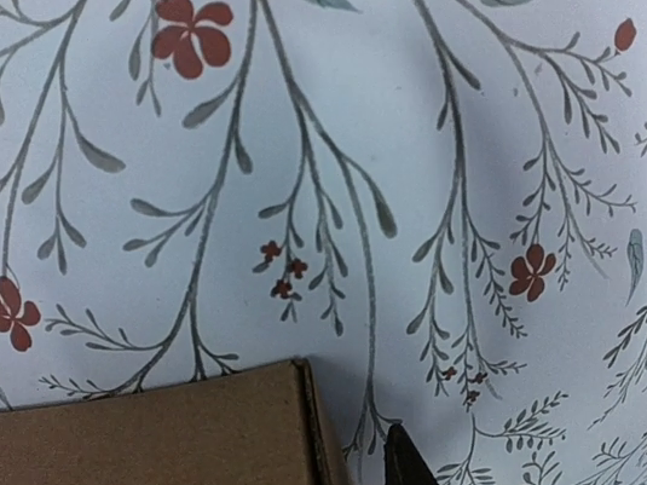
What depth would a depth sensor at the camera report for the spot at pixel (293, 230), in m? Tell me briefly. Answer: Roughly 0.078 meters from the viewpoint.
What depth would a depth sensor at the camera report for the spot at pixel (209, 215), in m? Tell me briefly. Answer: Roughly 0.074 meters from the viewpoint.
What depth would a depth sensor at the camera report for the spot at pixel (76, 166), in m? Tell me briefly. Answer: Roughly 0.067 meters from the viewpoint.
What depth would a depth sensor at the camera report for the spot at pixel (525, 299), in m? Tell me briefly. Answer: Roughly 0.092 meters from the viewpoint.
